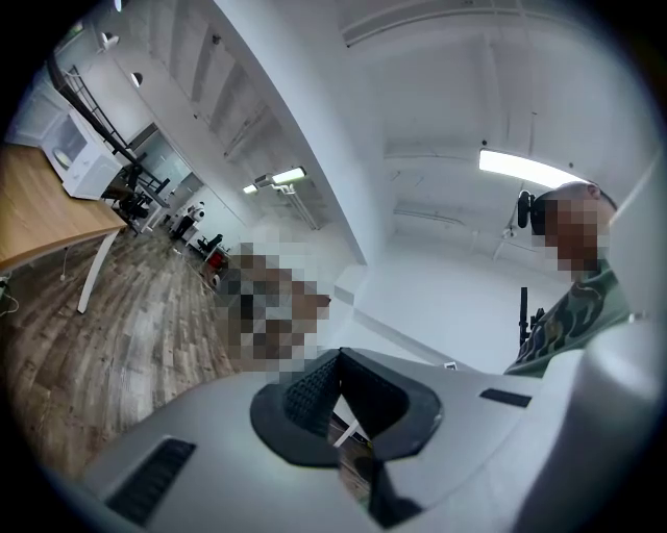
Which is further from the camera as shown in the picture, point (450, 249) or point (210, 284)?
point (210, 284)

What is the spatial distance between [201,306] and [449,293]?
3733 mm

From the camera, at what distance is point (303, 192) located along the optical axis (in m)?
3.61

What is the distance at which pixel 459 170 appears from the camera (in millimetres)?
1415

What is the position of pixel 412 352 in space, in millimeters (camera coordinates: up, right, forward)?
(-993, 929, 1688)

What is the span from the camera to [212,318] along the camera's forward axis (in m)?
2.08

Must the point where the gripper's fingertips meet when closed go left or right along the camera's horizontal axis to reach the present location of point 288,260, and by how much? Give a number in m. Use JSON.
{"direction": "left", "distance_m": 1.176}

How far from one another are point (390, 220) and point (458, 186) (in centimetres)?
114.2

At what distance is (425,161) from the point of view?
1558mm

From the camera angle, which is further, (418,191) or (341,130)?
(418,191)

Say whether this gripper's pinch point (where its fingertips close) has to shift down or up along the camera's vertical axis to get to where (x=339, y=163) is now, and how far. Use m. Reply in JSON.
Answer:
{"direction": "up", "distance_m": 1.134}

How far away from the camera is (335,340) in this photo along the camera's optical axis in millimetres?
2098

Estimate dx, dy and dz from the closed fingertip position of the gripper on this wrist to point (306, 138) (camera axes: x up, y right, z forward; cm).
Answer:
(115.2, -24.7, 96.3)

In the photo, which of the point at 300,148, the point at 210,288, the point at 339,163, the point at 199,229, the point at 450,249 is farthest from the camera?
the point at 199,229

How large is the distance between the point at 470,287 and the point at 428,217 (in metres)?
1.18

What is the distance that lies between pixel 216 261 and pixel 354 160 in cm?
547.7

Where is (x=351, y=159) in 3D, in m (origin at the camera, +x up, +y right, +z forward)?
(1.223, 0.175, 1.516)

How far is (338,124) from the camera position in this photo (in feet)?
4.04

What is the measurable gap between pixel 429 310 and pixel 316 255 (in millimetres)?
2467

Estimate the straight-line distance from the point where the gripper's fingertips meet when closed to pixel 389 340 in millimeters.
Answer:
2091

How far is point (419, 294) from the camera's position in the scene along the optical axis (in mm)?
1988

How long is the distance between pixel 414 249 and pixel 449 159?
1.40 metres

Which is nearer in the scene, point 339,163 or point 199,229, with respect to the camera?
point 339,163

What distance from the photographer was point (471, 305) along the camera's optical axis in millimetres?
1612

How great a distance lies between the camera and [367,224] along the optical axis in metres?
2.06

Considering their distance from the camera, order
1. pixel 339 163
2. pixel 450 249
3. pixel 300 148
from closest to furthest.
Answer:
pixel 300 148 → pixel 339 163 → pixel 450 249

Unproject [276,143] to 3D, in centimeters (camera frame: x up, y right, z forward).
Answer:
(291.3, -134.0, 288.2)
